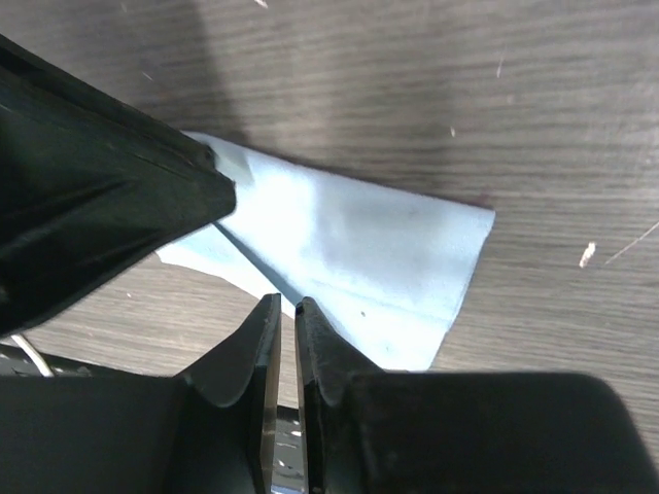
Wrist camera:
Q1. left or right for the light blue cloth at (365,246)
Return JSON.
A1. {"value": "right"}

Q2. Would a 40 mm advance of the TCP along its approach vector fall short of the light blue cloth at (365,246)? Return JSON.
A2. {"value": false}

